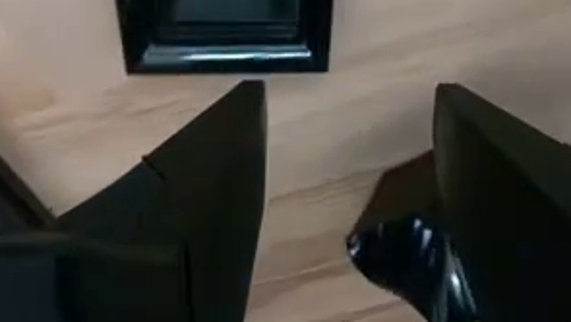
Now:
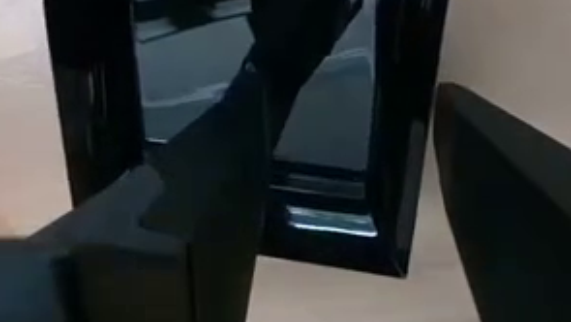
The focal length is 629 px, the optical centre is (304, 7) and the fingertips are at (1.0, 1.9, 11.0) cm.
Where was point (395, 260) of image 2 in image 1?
[322, 64]
